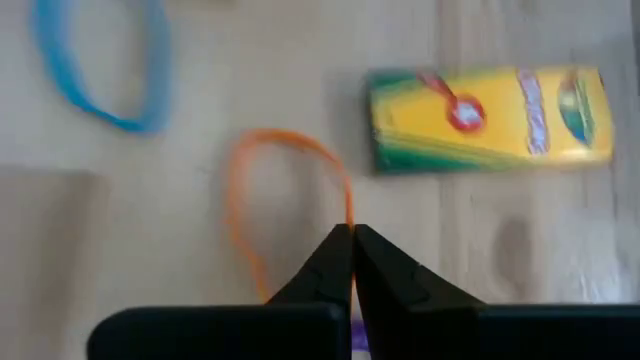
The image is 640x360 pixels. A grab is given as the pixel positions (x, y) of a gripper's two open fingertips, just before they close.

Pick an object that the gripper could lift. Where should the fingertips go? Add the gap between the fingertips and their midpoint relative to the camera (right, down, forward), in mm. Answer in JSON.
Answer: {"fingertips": [[473, 58], [497, 199]], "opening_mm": 60, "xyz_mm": [64, -22, 131]}

